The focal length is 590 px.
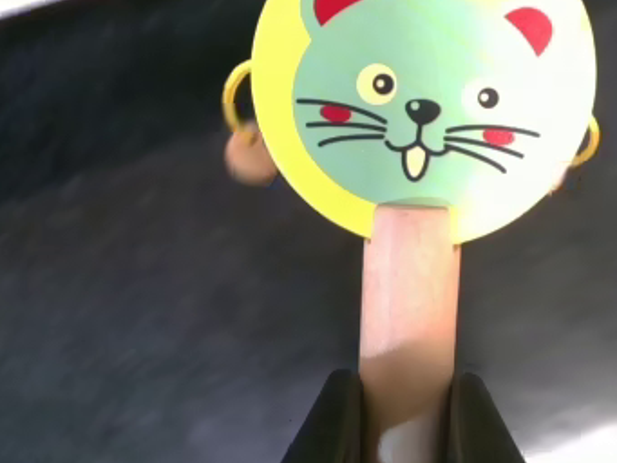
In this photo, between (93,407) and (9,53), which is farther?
(9,53)

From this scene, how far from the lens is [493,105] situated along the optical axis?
2.72 inches

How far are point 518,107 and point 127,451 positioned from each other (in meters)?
0.213

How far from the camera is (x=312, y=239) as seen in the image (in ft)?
0.771

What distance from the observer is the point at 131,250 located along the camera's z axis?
246 mm

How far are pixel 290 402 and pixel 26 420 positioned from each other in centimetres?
9.9

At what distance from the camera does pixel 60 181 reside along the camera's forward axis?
254 millimetres

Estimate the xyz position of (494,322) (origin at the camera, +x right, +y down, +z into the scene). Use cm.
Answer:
(7.1, 3.5, 22.0)

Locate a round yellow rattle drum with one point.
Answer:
(422, 93)

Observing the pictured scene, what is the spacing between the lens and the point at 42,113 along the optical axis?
0.259 metres

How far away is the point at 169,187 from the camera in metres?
0.246

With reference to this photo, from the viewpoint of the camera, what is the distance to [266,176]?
240 mm

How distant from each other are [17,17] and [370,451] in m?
0.251

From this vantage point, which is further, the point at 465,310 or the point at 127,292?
the point at 127,292

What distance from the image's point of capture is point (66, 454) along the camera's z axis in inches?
9.44

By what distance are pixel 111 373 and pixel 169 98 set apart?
11.0 centimetres

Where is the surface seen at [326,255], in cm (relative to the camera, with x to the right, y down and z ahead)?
(0.8, 0.9, 23.3)

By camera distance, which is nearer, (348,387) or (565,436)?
(348,387)
